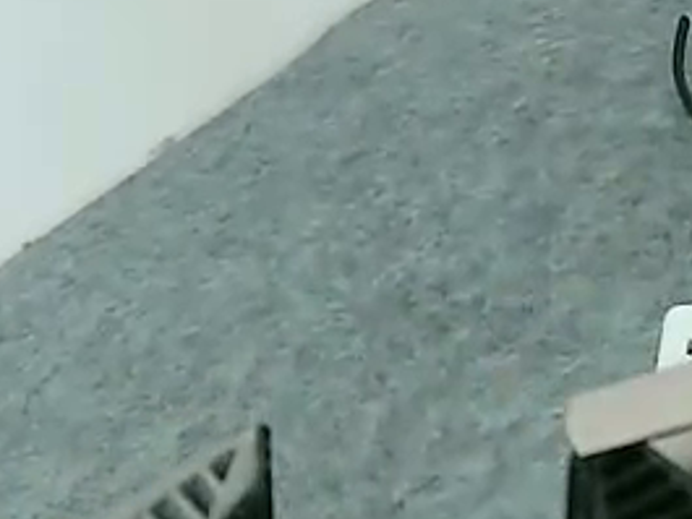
Q1. Checking: how far is the prongs at column 630, row 408 from my camera right now?
A1. Approximately 114 mm.

Q2. Checking: how far is the spot at pixel column 560, row 118 from my camera right now?
A2. Approximately 445 mm.

Q3. Checking: how far is the spot at pixel column 332, row 350 from my camera right now?
A3. Approximately 392 mm.

